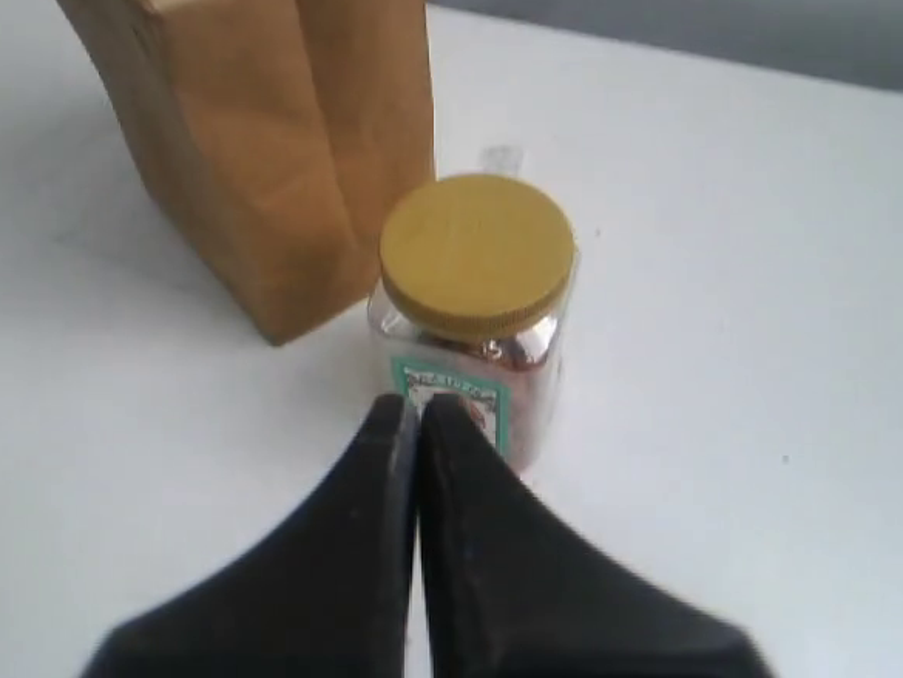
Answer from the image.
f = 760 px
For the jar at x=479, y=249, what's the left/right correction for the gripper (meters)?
0.035 m right.
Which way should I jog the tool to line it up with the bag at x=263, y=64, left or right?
Left.
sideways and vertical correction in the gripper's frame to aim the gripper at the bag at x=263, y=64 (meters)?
0.068 m left; 0.040 m up.
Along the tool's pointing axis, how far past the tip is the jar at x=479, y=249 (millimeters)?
241 mm.
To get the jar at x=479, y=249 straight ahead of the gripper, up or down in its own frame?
Down.
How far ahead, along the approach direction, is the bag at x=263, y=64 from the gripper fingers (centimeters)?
28.3 cm.
